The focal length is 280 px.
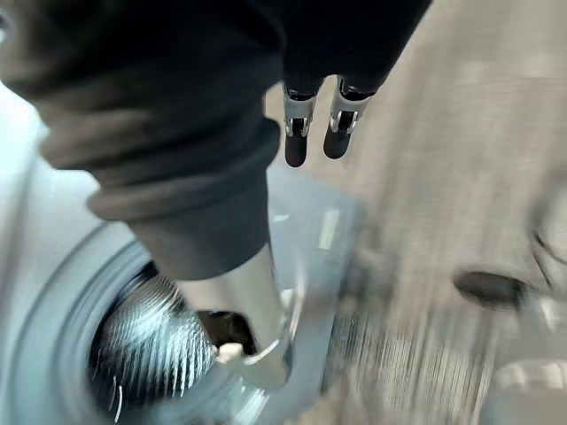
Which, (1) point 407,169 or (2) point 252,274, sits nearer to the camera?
(2) point 252,274

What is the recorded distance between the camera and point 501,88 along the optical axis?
56.1 centimetres

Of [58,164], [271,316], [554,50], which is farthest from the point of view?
[554,50]

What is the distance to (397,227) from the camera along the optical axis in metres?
0.662

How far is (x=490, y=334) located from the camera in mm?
536

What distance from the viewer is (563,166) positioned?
1.615 ft

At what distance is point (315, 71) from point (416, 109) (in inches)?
27.63

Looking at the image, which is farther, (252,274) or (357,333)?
(357,333)

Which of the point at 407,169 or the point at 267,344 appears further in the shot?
the point at 407,169

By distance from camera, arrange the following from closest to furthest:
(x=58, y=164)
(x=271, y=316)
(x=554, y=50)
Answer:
(x=58, y=164) < (x=271, y=316) < (x=554, y=50)

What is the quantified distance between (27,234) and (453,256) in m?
0.696

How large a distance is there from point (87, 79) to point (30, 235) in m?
0.315

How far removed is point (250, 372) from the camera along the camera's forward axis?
85 millimetres

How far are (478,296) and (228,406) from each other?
528 mm

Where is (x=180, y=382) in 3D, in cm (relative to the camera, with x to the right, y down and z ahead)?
(-15.3, 26.8, 47.8)

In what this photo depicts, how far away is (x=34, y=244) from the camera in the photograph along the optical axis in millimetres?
279

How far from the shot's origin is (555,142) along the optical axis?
0.501m

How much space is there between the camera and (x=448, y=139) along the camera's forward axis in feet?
2.011

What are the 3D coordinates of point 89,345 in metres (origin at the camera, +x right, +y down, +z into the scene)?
(-0.216, 0.144, 0.335)

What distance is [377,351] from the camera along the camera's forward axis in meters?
0.664

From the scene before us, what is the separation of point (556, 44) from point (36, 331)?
36.55 inches

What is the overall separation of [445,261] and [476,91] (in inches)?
14.31

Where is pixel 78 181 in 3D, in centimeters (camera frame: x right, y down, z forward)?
(-20.2, -4.7, 29.6)
